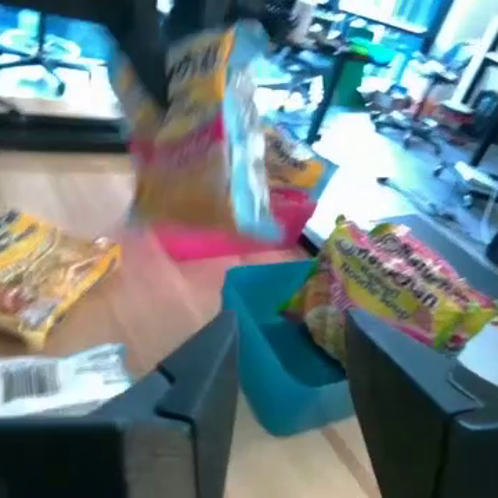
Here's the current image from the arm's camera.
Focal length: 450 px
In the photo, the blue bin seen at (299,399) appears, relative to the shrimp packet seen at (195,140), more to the right.
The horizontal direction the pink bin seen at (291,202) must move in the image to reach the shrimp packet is left.
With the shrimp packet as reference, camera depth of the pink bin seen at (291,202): farther.
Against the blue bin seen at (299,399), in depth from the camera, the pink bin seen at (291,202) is farther.
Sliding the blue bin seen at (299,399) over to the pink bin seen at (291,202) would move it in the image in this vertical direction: up.
